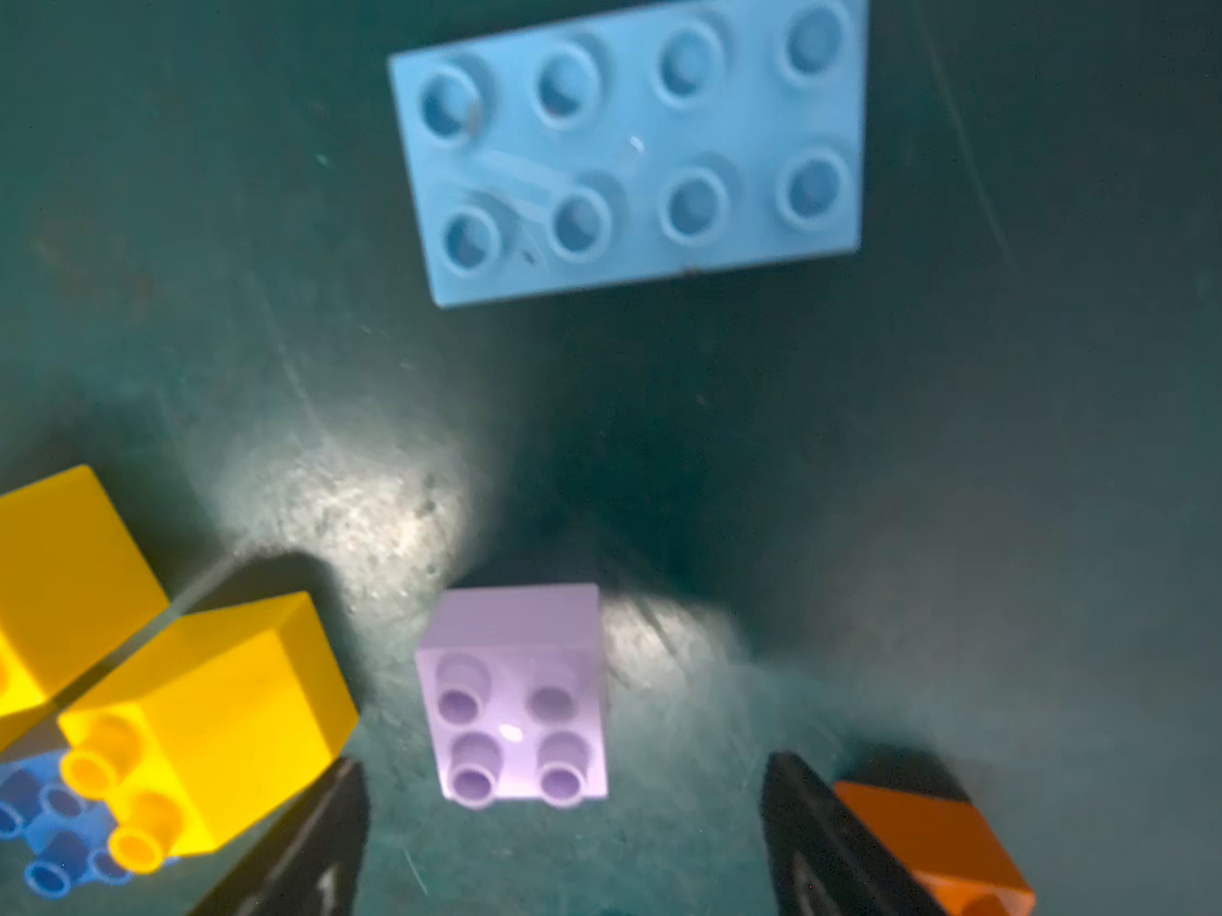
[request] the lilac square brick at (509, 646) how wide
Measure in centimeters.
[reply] 2.9 centimeters.
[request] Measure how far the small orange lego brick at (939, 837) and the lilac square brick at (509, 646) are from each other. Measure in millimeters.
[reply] 94 millimeters.
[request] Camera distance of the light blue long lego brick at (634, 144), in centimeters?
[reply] 7.8 centimeters.
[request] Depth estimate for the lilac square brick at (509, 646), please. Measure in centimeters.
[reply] 8.8 centimeters.
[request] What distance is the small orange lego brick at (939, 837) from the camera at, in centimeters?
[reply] 10.7 centimeters.
